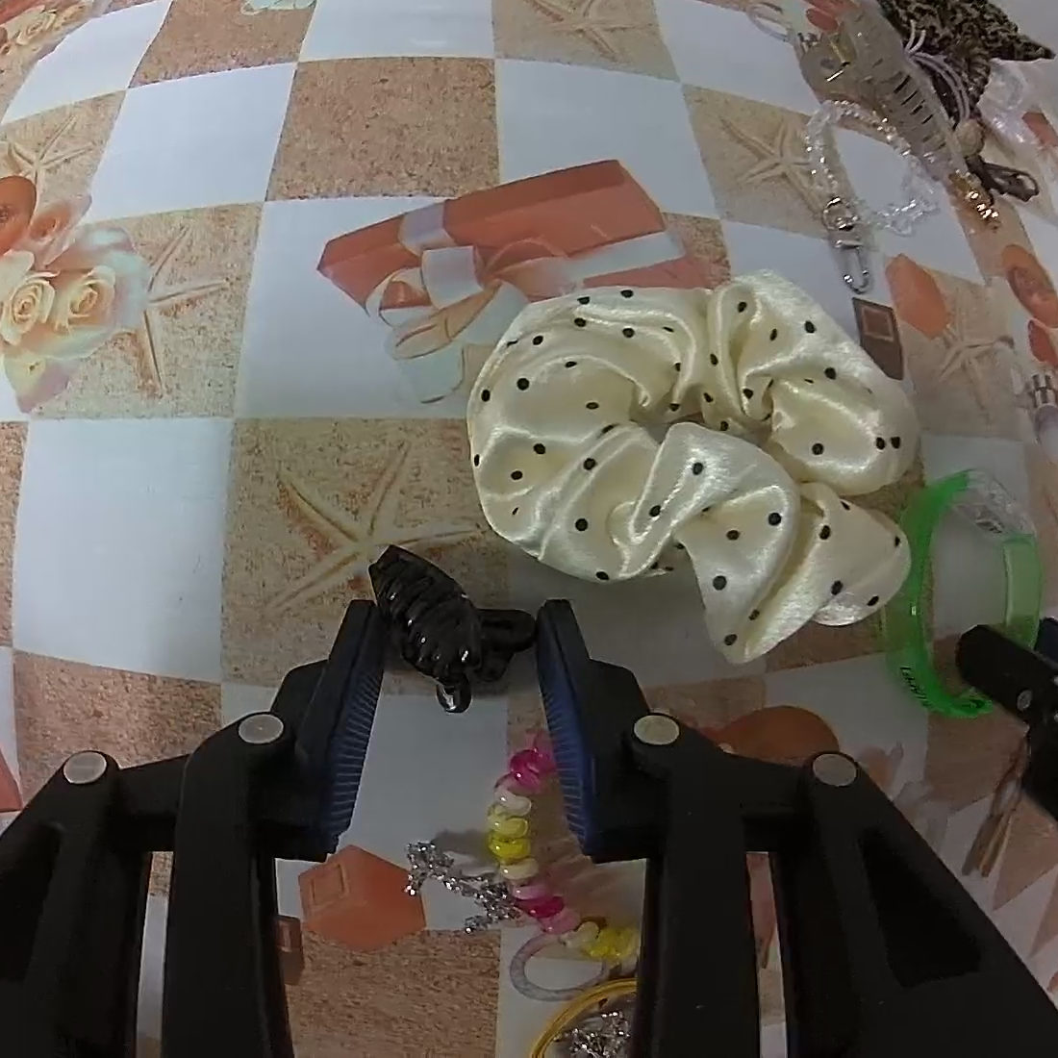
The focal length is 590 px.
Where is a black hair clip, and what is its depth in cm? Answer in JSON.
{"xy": [462, 642], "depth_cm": 11.5}
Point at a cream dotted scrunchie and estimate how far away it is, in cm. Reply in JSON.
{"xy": [622, 413], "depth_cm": 11.9}
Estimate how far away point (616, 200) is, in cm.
15.5
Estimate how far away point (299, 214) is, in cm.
15.1
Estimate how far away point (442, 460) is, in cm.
13.8
